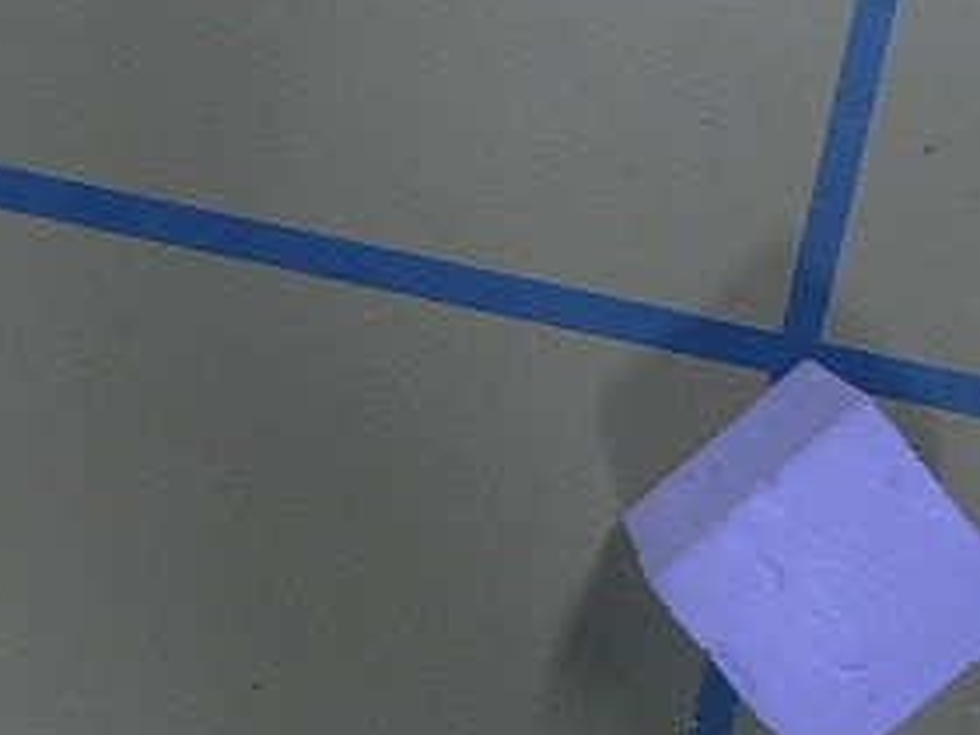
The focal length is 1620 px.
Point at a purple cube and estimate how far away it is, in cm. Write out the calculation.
Location: (803, 544)
Edges: (714, 439), (930, 696)
Span in pixels = √((930 − 714)² + (696 − 439)²) = 336 px
Physical span ≈ 7.4 cm
Distance from the camera = focal length × physical span / span in pixels = 1620 × 7.4 / 336 = 35.7 cm
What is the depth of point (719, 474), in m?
0.363
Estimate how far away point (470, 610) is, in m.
0.387
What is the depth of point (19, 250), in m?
0.376
